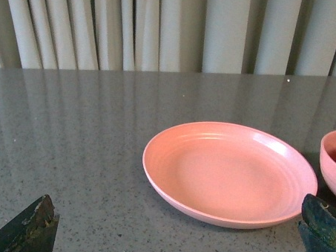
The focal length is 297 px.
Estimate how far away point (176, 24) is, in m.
0.67
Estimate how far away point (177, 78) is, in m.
0.69
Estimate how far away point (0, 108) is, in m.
0.53
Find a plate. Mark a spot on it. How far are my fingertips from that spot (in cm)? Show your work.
Where the fingertips would meet: pixel (171, 199), depth ≈ 10.2 cm
Plate: pixel (229, 173), depth ≈ 36.8 cm
Forward = object depth - fingertip depth = 36.8 - 10.2 = 26.6 cm
Right of the fingertips ≈ 9.5 cm
Down from the fingertips ≈ 2.5 cm
Distance = √(forward² + right² + down²) = √(26.6² + 9.5² + 2.5²) = 28.4 cm
